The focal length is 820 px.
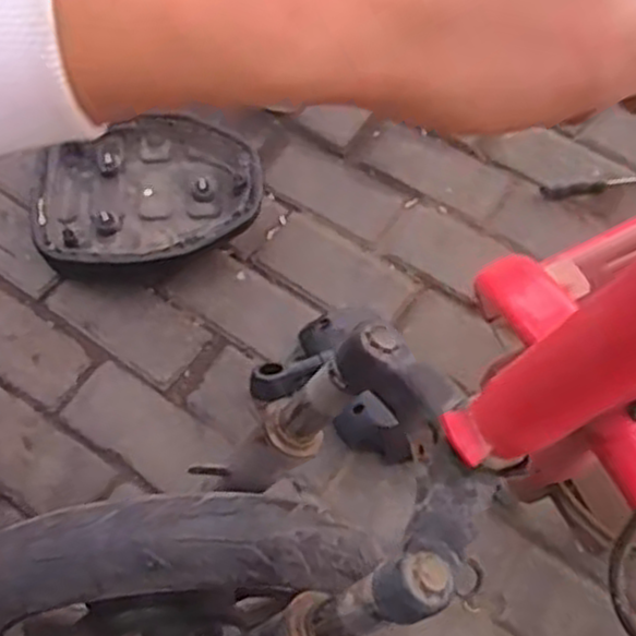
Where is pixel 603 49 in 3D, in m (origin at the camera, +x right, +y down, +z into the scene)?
(0.068, -0.065, 0.211)

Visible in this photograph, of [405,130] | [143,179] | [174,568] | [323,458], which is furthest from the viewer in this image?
[405,130]

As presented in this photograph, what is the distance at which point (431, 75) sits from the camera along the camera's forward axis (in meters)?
0.22

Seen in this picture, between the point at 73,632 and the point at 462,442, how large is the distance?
46.8cm

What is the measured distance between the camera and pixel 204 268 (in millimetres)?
1034

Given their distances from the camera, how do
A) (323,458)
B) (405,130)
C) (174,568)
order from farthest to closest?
(405,130) > (323,458) > (174,568)

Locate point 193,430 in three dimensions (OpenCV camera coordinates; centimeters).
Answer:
(-14.3, 12.8, 92.6)

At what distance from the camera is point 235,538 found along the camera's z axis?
1.774ft

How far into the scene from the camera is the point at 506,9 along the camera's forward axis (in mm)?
211

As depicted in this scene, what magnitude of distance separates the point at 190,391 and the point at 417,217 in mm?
375

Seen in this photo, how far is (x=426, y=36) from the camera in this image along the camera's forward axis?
8.40 inches

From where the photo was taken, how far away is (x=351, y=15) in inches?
8.34

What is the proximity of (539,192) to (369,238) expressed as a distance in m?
0.24

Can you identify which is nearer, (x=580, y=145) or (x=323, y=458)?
(x=323, y=458)

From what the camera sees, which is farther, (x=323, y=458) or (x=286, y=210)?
(x=286, y=210)

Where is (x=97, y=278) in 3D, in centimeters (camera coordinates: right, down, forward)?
(-27.9, -5.0, 101.4)

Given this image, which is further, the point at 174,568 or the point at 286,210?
the point at 286,210

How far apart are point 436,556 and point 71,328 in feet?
2.19

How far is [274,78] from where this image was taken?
0.716ft

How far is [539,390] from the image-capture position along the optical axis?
38.6 cm

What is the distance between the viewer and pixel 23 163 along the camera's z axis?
42.32 inches

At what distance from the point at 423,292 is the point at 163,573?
0.61m

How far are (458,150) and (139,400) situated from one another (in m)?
0.55
